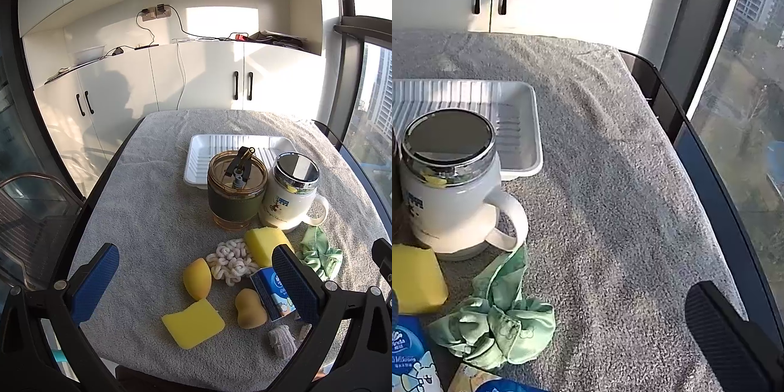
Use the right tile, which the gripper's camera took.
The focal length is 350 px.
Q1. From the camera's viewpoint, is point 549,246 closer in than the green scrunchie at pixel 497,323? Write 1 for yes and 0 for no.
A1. 0

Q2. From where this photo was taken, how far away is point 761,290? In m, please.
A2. 0.371 meters

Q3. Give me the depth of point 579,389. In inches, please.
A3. 10.0 inches

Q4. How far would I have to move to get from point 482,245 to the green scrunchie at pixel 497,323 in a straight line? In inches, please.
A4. 3.7 inches

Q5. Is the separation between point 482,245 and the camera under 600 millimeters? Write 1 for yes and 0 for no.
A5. 1

